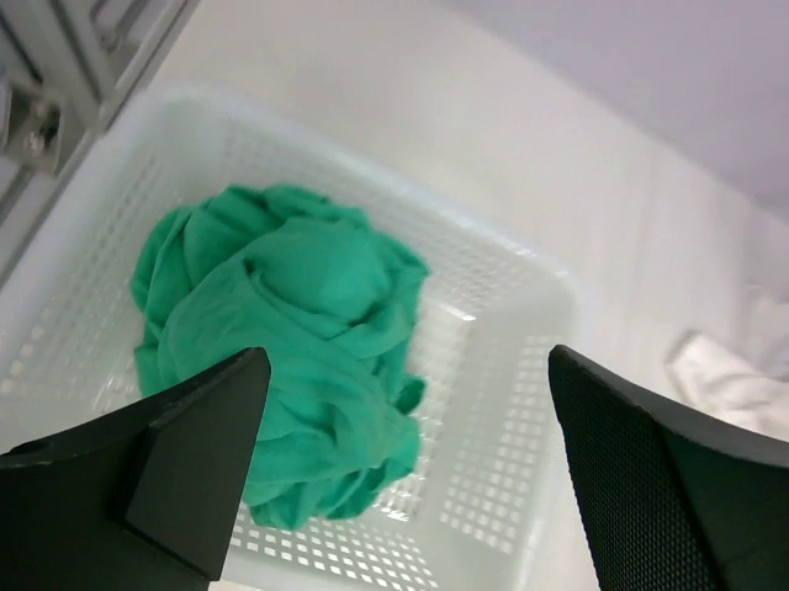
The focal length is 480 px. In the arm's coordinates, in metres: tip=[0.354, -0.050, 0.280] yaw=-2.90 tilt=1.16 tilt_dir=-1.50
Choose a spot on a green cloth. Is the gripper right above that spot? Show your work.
Green cloth: at (286, 271)
Spot straight below the gripper: (334, 381)
Error right in the image ≈ -0.023 m
Error up in the image ≈ 0.062 m
Image right, in the arm's axes = (cos(yaw), sin(yaw)) = (cos(-2.90), sin(-2.90)) = (-0.971, -0.239)
Image up, in the arm's axes = (-sin(yaw), cos(yaw)) = (0.239, -0.971)
Move = error right × image right + error up × image up = -0.023 × (-0.971, -0.239) + 0.062 × (0.239, -0.971) = (0.037, -0.055) m
Target = tip + move = (0.354, -0.050) + (0.037, -0.055) = (0.391, -0.105) m
Length of the move = √(0.037² + (-0.055)²) = 0.066 m
Lined up (within 0.02 m)? 0.066 ≥ 0.02, so no
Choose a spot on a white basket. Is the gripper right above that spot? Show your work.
White basket: at (456, 528)
Spot straight below the gripper: (334, 381)
Error right in the image ≈ 0.127 m
Error up in the image ≈ -0.097 m
Image right, in the arm's axes = (cos(yaw), sin(yaw)) = (cos(-2.90), sin(-2.90)) = (-0.971, -0.239)
Image up, in the arm's axes = (-sin(yaw), cos(yaw)) = (0.239, -0.971)
Move = error right × image right + error up × image up = 0.127 × (-0.971, -0.239) + (-0.097) × (0.239, -0.971) = (-0.146, 0.064) m
Target = tip + move = (0.354, -0.050) + (-0.146, 0.064) = (0.208, 0.014) m
Length of the move = √((-0.146)² + 0.064²) = 0.159 m
Lined up (within 0.02 m)? 0.159 ≥ 0.02, so no
